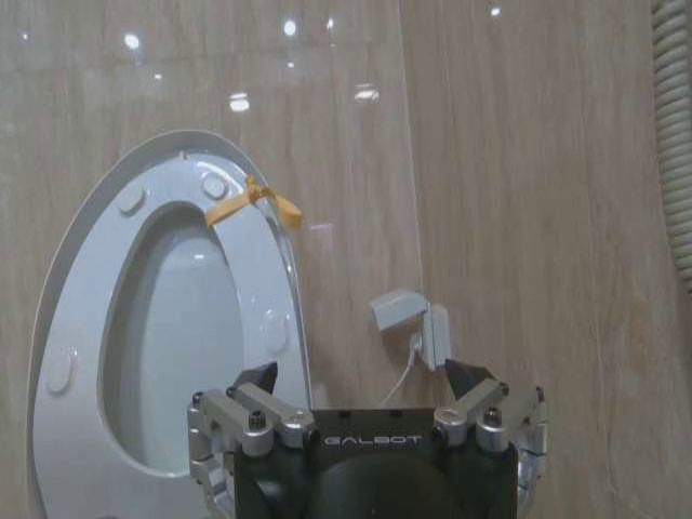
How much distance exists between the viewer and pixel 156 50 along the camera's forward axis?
83.4cm

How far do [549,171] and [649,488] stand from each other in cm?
27.8

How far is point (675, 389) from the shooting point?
30.7cm

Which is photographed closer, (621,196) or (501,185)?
(621,196)

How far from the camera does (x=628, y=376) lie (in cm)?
35.2

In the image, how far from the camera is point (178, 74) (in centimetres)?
83.9

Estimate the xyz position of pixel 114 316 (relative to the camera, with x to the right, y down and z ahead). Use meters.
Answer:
(-0.345, 0.057, 0.510)

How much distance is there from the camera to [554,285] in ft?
1.498

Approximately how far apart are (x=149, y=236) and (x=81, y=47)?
1.766 feet

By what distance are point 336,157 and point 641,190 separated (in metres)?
0.641

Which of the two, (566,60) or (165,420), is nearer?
(566,60)

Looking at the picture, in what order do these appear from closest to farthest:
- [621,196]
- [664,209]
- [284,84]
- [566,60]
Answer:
[664,209]
[621,196]
[566,60]
[284,84]

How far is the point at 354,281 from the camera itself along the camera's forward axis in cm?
85.0

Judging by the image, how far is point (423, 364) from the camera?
2.720ft

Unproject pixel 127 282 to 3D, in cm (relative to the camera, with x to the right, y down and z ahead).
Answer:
(-33.8, 2.1, 52.9)

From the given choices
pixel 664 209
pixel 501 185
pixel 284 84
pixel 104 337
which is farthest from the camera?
pixel 284 84

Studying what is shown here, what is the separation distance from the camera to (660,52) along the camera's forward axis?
0.972 feet

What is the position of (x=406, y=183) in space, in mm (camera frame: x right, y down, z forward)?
(143, -153, 877)

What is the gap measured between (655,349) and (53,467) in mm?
687

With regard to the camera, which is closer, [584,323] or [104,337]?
[584,323]

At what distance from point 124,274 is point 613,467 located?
0.665 m

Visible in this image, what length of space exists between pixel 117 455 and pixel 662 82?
66.9cm

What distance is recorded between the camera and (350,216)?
0.860m
